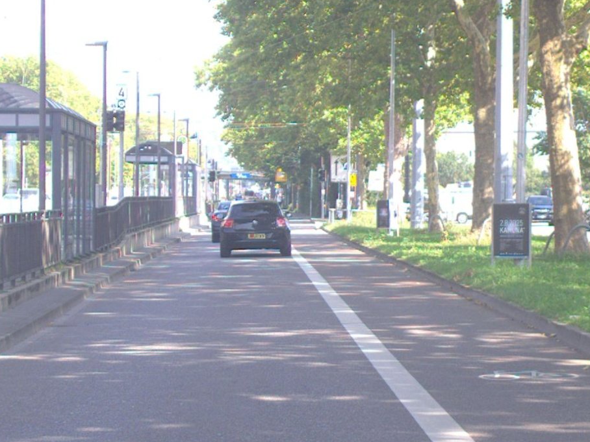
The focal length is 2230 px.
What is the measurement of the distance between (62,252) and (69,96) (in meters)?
5.77

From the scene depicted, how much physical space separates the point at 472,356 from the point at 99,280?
53.1ft

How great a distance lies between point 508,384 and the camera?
679 inches

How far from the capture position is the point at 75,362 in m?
19.9

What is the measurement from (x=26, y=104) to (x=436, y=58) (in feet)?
103

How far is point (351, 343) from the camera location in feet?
73.2

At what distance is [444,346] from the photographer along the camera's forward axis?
847 inches

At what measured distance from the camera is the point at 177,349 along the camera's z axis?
21.7m

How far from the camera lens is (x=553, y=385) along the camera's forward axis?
17.1 metres

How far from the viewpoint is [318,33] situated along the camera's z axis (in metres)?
73.7

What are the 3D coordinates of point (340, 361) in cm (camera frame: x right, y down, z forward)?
(40, 123, 1964)

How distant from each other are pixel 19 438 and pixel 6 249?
1192 centimetres

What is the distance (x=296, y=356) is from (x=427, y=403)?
4776 millimetres

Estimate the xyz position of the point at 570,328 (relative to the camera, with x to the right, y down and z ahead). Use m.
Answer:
(2.83, 1.10, 22.88)

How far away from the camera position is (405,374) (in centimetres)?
1821

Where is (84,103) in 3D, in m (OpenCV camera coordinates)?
(-3.79, -2.10, 40.12)

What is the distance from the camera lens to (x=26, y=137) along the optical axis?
1426 inches
